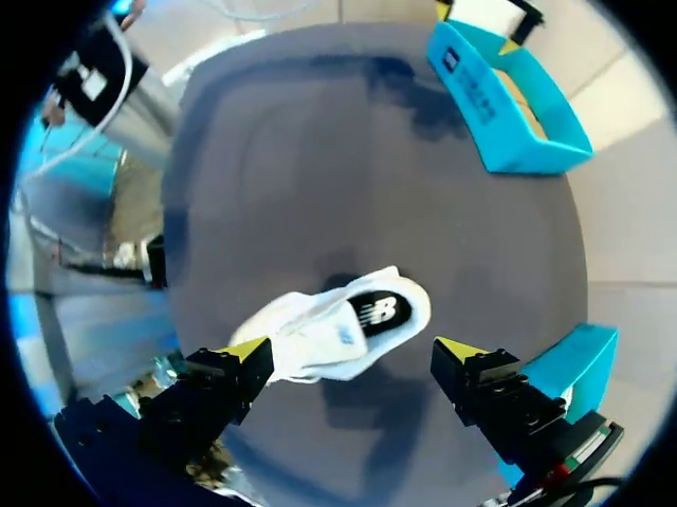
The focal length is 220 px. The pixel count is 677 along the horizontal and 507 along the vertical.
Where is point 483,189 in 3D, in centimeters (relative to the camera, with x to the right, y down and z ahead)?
(24.2, -13.0, 34.7)

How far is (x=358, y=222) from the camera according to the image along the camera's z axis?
0.335 meters

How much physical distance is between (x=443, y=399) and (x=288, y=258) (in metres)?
0.368

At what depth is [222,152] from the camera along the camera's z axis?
0.335 m

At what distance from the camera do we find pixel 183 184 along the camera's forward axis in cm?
32.8

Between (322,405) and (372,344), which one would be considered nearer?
(372,344)

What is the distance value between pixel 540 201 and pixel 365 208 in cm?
39.9

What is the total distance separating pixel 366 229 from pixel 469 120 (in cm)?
31.8

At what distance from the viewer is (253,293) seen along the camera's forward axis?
322 millimetres

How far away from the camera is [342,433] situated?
312mm

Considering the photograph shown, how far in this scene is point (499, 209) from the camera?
1.134ft

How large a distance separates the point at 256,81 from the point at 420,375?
686 millimetres

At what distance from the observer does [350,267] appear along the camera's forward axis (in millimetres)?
330

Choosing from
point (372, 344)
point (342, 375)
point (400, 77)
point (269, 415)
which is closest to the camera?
point (342, 375)

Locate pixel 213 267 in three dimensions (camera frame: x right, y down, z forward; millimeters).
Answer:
(-235, 13, 321)

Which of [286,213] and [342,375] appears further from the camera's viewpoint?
[286,213]

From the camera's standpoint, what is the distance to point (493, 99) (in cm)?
25.0

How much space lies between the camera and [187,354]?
30.8 centimetres

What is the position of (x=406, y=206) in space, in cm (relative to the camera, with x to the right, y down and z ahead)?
(8.5, -8.5, 33.9)

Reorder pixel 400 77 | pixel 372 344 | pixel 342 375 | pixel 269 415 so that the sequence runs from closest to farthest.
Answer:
pixel 342 375 < pixel 372 344 < pixel 269 415 < pixel 400 77

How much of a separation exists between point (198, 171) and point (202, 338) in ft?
1.030

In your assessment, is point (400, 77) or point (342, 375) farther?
point (400, 77)

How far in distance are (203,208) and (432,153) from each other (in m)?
0.420
